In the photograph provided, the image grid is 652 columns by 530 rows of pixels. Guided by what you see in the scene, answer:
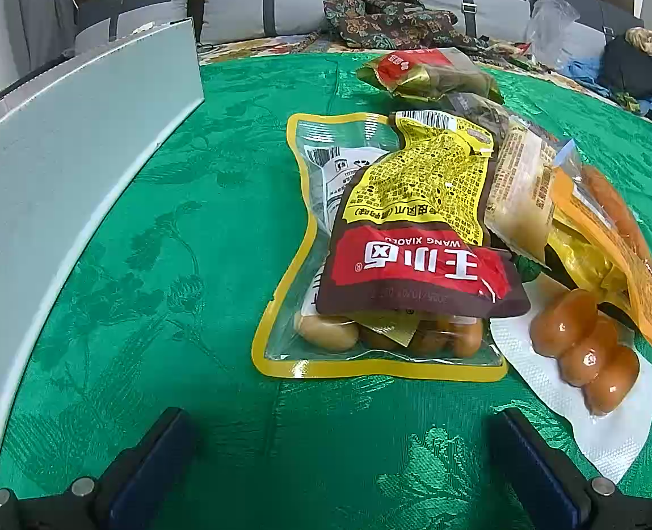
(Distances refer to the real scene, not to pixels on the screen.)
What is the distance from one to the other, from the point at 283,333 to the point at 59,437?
0.348 ft

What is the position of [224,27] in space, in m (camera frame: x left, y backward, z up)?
(0.356, -0.987, 0.844)

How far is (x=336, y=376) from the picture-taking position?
11.6cm

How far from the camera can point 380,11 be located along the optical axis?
0.921 meters

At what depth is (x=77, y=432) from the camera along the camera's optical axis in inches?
3.95

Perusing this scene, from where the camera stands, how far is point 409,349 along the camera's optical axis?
0.117m

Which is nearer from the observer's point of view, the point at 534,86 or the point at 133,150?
the point at 133,150

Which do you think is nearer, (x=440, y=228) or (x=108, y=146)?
(x=440, y=228)

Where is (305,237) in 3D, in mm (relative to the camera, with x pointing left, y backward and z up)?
(10, -162, 13)

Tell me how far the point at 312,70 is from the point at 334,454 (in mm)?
417

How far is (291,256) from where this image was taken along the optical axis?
0.159 m

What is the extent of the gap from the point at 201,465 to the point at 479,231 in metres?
0.126

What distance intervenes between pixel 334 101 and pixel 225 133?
0.348 ft

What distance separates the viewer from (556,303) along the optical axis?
114mm

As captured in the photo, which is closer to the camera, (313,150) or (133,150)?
(313,150)

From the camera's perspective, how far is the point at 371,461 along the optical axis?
0.315 ft

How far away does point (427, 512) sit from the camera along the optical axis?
83mm

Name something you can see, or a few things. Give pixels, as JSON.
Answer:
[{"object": "clear yellow-rimmed pack", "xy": [336, 340]}, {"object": "long pale grey box wall", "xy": [7, 215]}, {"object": "orange sausage pack", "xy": [613, 236]}]
